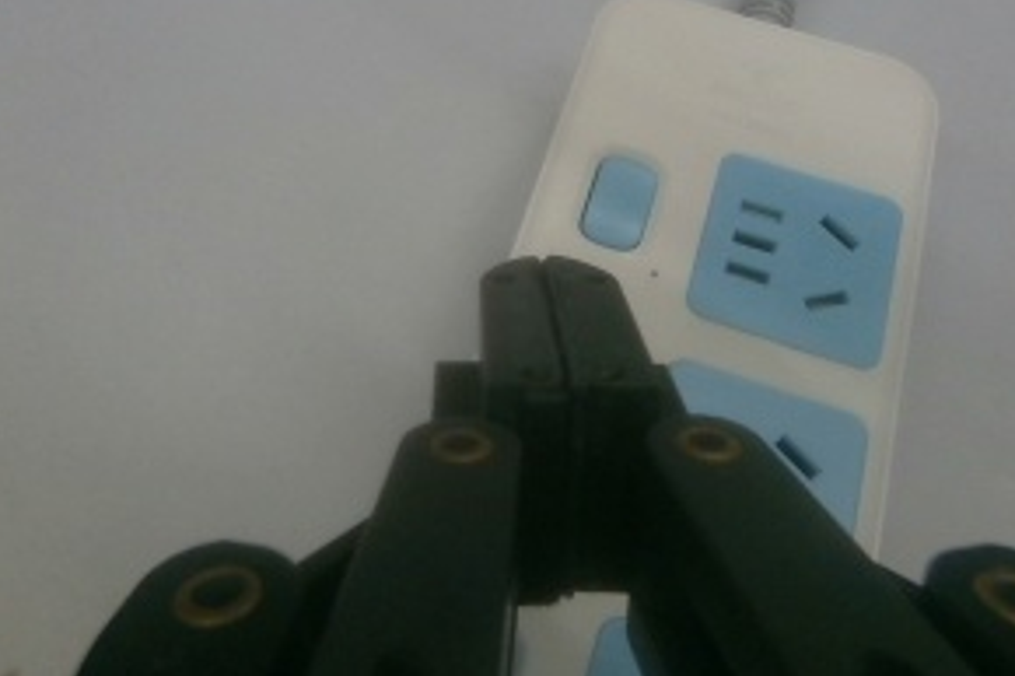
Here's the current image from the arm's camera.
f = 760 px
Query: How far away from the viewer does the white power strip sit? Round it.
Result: about 5 inches
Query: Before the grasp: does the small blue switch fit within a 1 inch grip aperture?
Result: yes
